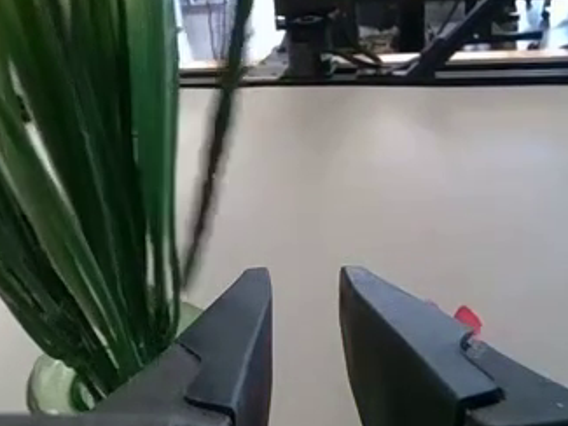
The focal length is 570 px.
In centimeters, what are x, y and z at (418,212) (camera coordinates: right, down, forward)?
(10.5, -0.1, 45.3)

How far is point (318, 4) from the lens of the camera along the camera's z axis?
0.681m

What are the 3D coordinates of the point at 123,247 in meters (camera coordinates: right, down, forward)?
(-0.034, 0.007, 0.117)

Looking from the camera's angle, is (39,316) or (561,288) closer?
(39,316)

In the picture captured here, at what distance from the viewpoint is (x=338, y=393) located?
0.300 metres

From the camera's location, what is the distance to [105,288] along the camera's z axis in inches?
4.68

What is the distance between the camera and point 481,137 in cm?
56.3

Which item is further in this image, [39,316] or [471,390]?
[39,316]

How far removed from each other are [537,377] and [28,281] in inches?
3.72

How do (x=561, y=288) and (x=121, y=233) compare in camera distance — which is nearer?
(x=121, y=233)

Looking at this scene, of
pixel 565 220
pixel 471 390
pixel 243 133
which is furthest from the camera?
pixel 243 133

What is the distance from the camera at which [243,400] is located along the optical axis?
0.067 meters

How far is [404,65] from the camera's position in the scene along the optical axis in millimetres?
718

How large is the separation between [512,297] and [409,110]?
0.330 metres

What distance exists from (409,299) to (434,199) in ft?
1.288

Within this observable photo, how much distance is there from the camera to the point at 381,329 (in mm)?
80

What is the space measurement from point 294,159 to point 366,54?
0.277 metres

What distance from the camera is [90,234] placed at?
0.113 m

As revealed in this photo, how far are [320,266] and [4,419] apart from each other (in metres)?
0.368

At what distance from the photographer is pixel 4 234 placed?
108 millimetres

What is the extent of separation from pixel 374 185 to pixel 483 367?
1.423 feet

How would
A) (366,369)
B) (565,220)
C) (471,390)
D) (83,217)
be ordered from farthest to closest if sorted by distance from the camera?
(565,220), (83,217), (366,369), (471,390)

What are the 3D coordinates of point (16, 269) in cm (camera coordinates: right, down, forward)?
(-5.4, 1.2, 11.2)
